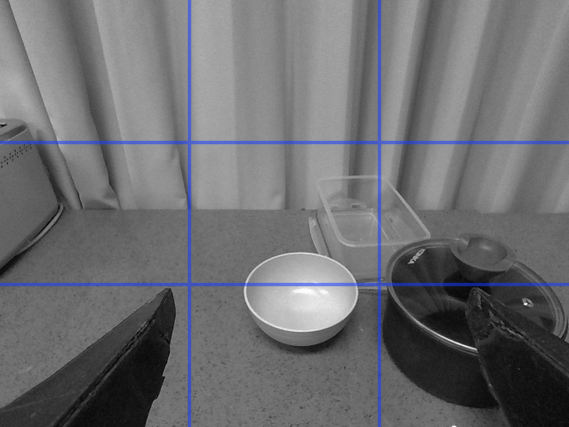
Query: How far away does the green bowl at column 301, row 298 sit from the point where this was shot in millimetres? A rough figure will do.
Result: Estimated at 472 mm.
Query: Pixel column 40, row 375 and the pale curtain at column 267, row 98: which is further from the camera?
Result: I'd go with the pale curtain at column 267, row 98.
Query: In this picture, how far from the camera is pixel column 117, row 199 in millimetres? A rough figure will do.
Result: Roughly 699 mm.
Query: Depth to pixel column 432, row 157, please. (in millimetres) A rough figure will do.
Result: About 663 mm.
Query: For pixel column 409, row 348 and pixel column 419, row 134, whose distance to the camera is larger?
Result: Pixel column 419, row 134 is the farther one.
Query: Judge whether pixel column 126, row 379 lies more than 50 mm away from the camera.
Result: Yep
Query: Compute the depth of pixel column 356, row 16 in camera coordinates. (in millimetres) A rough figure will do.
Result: Approximately 531 mm.
